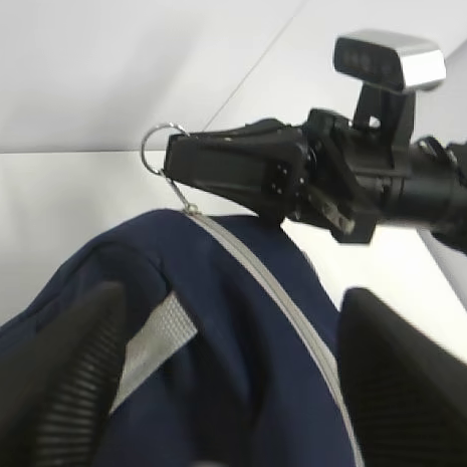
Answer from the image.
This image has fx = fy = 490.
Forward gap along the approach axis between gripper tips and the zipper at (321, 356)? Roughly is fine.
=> It's 0.08 meters.
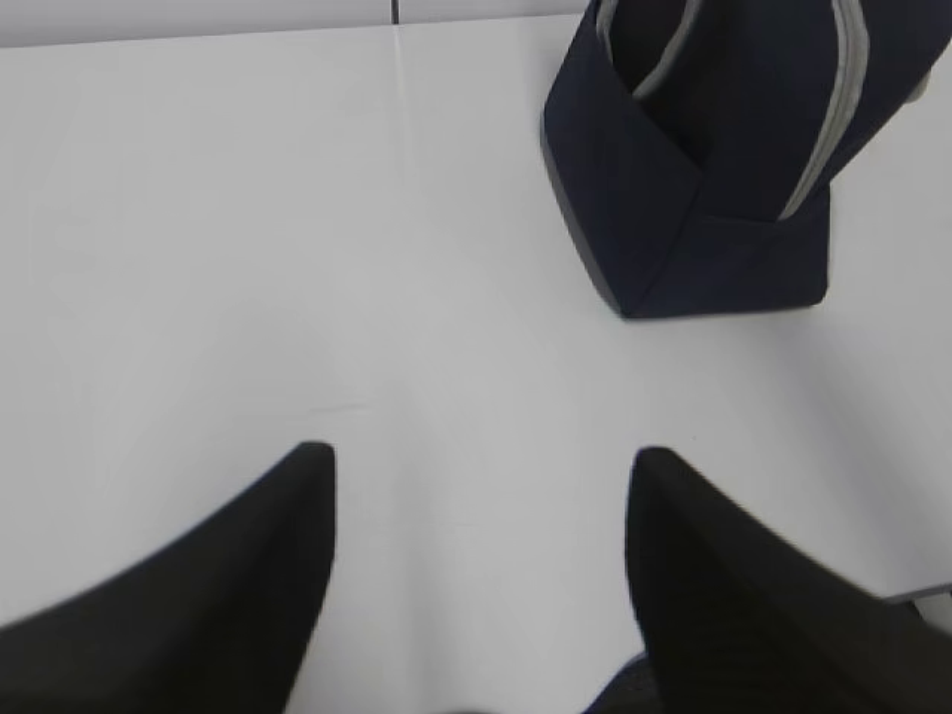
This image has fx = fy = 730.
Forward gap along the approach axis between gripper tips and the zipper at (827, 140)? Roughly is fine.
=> It's 0.28 meters.
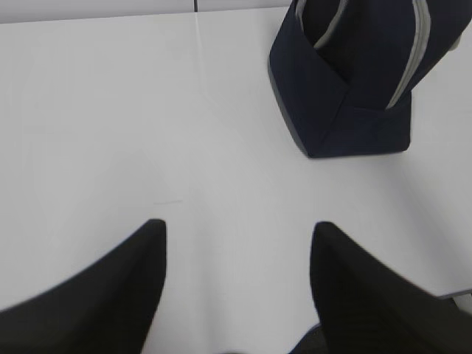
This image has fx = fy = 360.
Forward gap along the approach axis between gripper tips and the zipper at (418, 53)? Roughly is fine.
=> It's 0.27 meters.
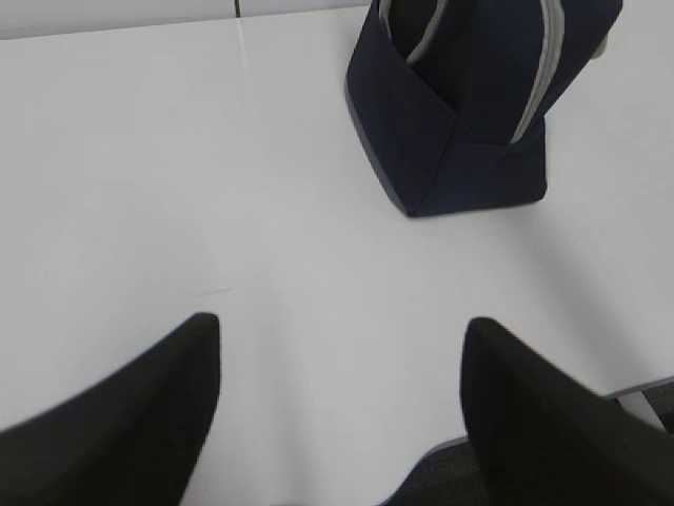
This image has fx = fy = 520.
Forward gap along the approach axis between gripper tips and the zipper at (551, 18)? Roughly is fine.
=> It's 0.29 meters.
